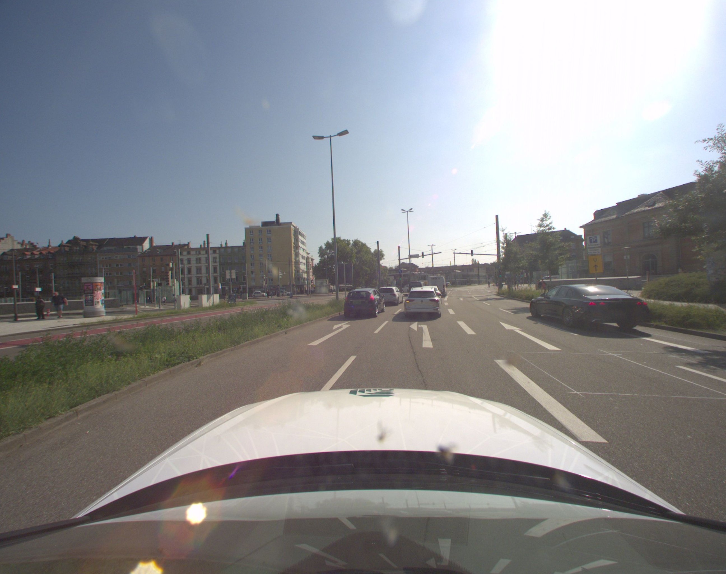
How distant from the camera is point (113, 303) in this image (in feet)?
128

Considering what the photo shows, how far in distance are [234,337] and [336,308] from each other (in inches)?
331

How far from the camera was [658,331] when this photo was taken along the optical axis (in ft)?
26.7

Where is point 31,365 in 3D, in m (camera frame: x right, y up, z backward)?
(-4.34, -1.02, -3.51)

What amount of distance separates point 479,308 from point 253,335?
14.0 metres

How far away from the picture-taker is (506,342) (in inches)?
280

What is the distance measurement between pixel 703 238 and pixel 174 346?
1375 cm

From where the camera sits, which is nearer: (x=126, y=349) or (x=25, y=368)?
(x=25, y=368)

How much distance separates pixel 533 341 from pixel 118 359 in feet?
29.3

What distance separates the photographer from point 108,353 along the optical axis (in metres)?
5.30

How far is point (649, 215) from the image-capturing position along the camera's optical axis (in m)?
8.71

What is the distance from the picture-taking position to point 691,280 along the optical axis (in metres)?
14.6

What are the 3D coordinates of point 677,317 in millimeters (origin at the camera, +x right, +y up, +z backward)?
(9656, -999, -8477)

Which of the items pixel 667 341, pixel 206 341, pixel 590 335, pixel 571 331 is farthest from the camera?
pixel 571 331

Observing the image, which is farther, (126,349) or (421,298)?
(421,298)

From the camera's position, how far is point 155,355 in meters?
5.18

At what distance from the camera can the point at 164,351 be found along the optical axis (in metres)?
5.53

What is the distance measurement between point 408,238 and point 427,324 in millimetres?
38247

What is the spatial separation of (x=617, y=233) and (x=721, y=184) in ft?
164

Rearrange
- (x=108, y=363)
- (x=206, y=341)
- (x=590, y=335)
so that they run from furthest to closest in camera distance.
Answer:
(x=590, y=335), (x=206, y=341), (x=108, y=363)

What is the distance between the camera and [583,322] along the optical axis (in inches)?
346

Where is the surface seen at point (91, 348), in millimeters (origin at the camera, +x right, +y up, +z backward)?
(-4619, -1035, -4538)

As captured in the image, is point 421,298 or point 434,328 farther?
point 421,298
